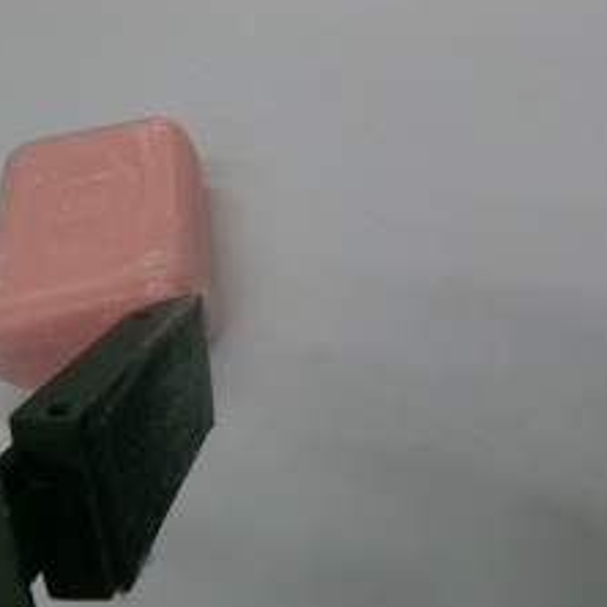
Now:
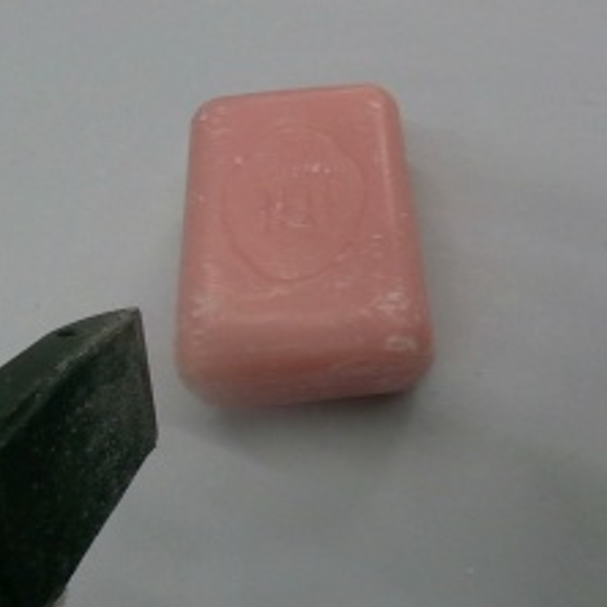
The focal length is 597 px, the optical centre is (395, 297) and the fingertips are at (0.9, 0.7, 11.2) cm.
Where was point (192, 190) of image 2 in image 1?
out of view
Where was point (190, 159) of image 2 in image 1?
out of view
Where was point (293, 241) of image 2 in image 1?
[75, 229]
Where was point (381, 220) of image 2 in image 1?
[151, 203]
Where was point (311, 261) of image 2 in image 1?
[87, 240]
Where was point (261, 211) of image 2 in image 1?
[51, 212]
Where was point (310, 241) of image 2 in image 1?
[89, 227]
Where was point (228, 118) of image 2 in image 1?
[33, 153]
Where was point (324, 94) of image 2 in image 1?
[116, 126]
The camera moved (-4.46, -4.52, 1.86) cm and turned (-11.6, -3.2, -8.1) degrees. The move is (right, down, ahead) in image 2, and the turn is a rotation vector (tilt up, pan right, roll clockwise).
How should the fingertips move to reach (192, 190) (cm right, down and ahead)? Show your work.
In image 1: out of view, so can't triangulate
Depth ≈ 13.4 cm
Right of the camera = (x - centre x) · depth / focal length = (192 - 395) · 13.4 / 597 = -4.6 cm
Down from the camera = (y - centre y) · depth / focal length = (190 - 297) · 13.4 / 597 = -2.4 cm
From the fingertips = (right, down, depth) - fingertips = (-4.6, -2.4, 13.4) - (0.9, 0.7, 11.2) = (-5.5, -3.1, 2.2) cm
If I closed now, would that point be between the fingertips? no
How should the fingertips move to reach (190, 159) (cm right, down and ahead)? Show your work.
In image 1: out of view, so can't triangulate
Depth ≈ 13.9 cm
Right of the camera = (x - centre x) · depth / focal length = (190 - 395) · 13.9 / 597 = -4.8 cm
Down from the camera = (y - centre y) · depth / focal length = (159 - 297) · 13.9 / 597 = -3.2 cm
From the fingertips = (right, down, depth) - fingertips = (-4.8, -3.2, 13.9) - (0.9, 0.7, 11.2) = (-5.7, -3.9, 2.7) cm
If I closed now, would that point be between the fingertips? no
